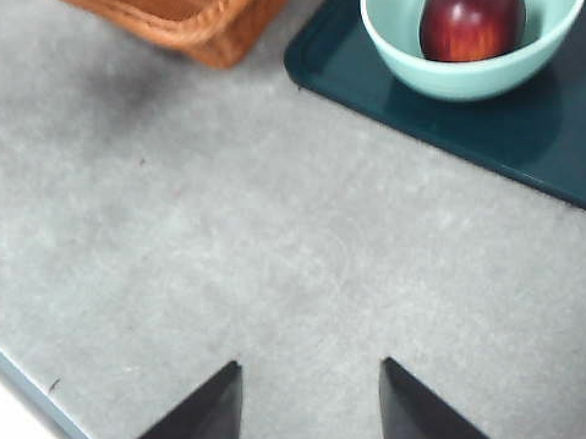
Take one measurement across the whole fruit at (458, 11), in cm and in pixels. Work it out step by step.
Physical size ≈ 5.4 cm
Edges: (423, 11), (522, 11)
Size in pixels = 522 - 423 = 99 px
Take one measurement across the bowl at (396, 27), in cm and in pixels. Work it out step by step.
Physical size ≈ 10.5 cm
Edges: (365, 28), (571, 28)
Size in pixels = 571 - 365 = 206 px
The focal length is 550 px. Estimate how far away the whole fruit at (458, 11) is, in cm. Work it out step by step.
Distance from the camera = focal length × physical size / size in pixels = 550 × 5.4 / 99 = 30.0 cm
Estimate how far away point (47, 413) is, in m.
0.329
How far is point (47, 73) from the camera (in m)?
0.459
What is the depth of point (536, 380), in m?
0.268
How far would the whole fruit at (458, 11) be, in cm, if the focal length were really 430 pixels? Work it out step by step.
Distance from the camera = focal length × physical size / size in pixels = 430 × 5.4 / 99 = 23.5 cm
